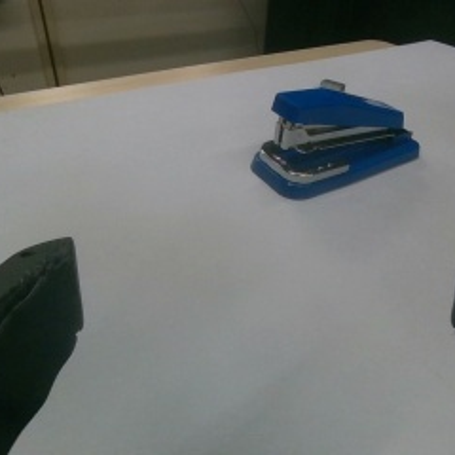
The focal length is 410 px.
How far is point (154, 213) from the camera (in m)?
0.257
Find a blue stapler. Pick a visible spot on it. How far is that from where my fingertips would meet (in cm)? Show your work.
Where the fingertips would meet: at (260, 255), depth ≈ 11.4 cm
Blue stapler: at (342, 139), depth ≈ 29.0 cm
Forward = object depth - fingertip depth = 29.0 - 11.4 = 17.6 cm
Right of the fingertips ≈ 7.2 cm
Down from the fingertips ≈ -7.0 cm
Straight-line distance = √(forward² + right² + down²) = √(17.6² + 7.2² + (-7.0)²) = 20.3 cm
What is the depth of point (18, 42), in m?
1.274
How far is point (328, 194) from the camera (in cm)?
28.1
